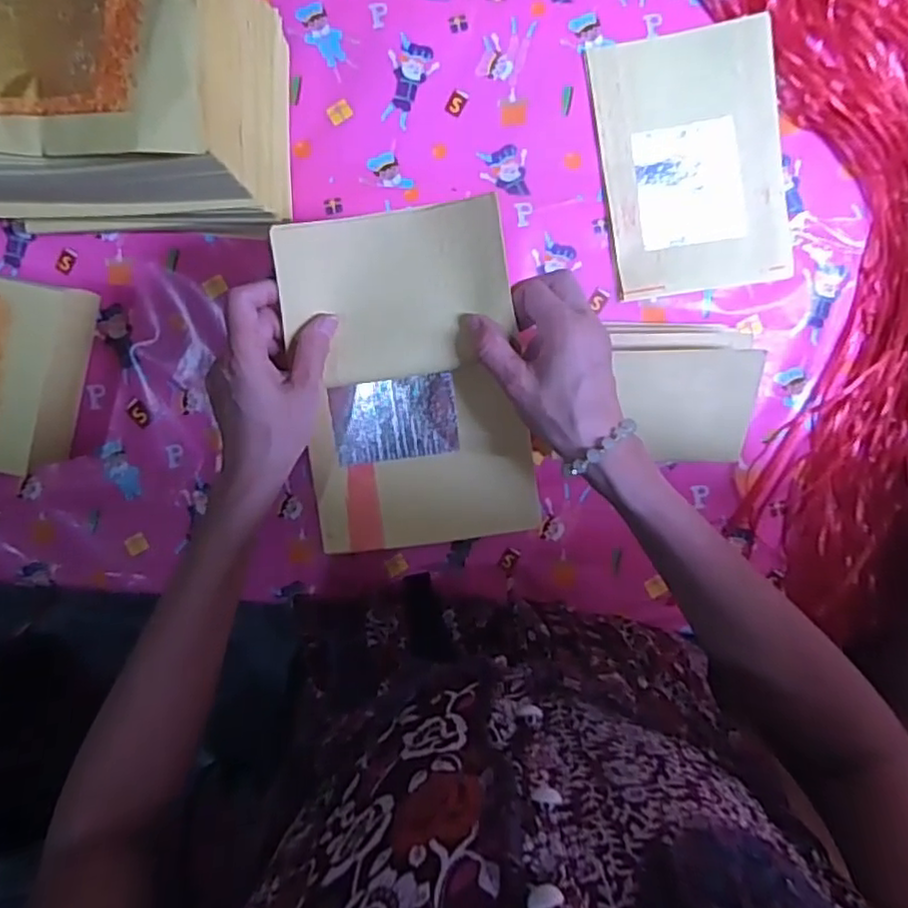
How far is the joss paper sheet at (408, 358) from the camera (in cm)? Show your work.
Edge pixels: (383, 212), (431, 544)
Real size ≈ 23.2 cm
Apparent size = √((431 − 383)² + (544 − 212)²) = 335 px
Focal length ≈ 670 px
Distance = focal length × real size / apparent size = 670 × 23.2 / 335 = 46.4 cm
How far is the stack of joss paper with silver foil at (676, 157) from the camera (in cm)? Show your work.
Edge pixels: (680, 32), (718, 290)
Real size ≈ 23.6 cm
Apparent size = √((718 − 680)² + (290 − 32)²) = 261 px
Distance = focal length × real size / apparent size = 670 × 23.6 / 261 = 60.6 cm
